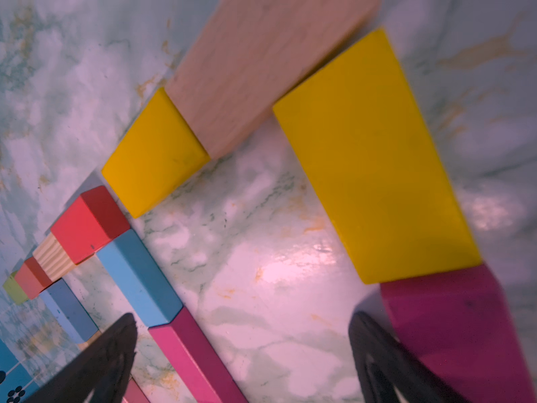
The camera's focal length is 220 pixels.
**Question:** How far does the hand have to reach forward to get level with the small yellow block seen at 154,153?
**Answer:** 2.5 cm

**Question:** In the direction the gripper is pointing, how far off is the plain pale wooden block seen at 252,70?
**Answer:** 1.1 cm

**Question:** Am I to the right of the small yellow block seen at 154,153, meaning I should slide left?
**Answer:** yes

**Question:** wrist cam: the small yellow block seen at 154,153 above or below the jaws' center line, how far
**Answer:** up: 6.2 cm

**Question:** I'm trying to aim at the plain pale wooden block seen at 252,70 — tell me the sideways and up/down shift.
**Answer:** right: 0.3 cm / up: 9.0 cm

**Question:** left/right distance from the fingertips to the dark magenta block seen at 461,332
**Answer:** right: 6.1 cm

